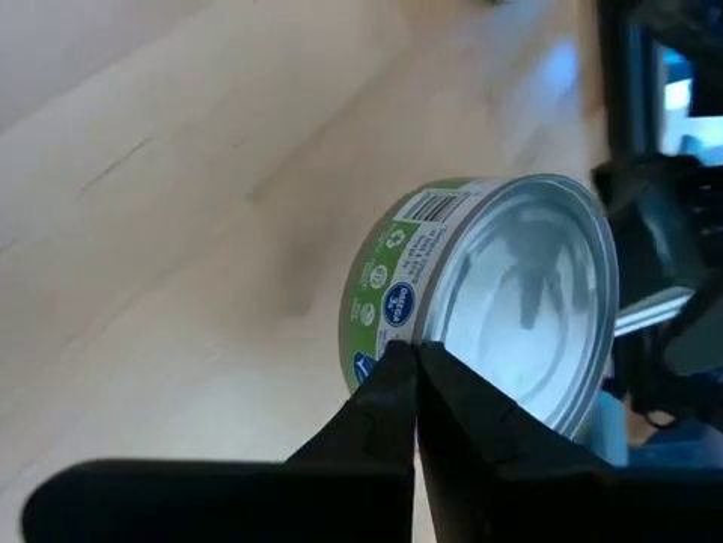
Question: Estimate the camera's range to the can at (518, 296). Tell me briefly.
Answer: In this image, the depth of the can at (518, 296) is roughly 125 millimetres.

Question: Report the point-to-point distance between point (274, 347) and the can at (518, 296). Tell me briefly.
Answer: The 3D distance between point (274, 347) and the can at (518, 296) comes to 78 millimetres.

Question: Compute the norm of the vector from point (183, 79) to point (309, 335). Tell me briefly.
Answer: Taking depth into account, point (183, 79) and point (309, 335) are 90 millimetres apart.

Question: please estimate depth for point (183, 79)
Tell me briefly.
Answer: Along the camera's viewing axis, point (183, 79) is 121 millimetres out.

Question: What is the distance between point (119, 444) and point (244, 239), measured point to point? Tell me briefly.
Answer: distance from point (119, 444) to point (244, 239) is roughly 64 millimetres

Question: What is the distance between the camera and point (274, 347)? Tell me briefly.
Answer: Point (274, 347) lies at roughly 158 millimetres from the camera.

